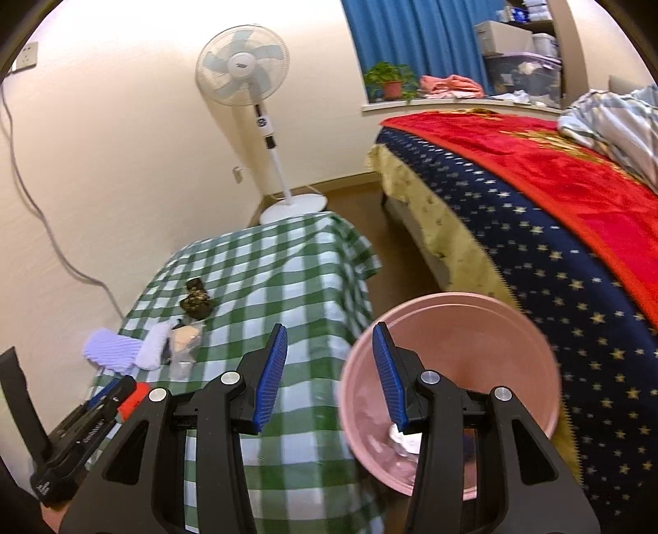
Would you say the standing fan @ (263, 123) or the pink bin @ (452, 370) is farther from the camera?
standing fan
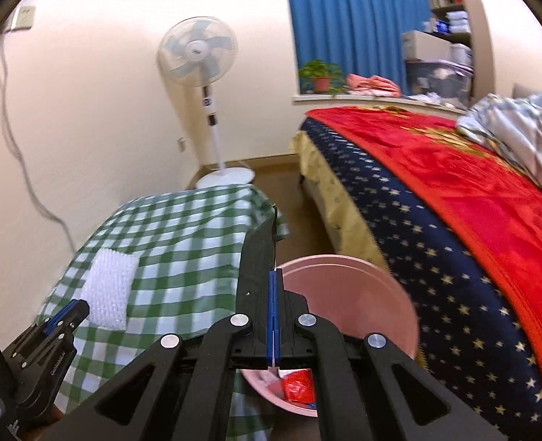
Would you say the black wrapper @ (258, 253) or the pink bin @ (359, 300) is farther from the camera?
pink bin
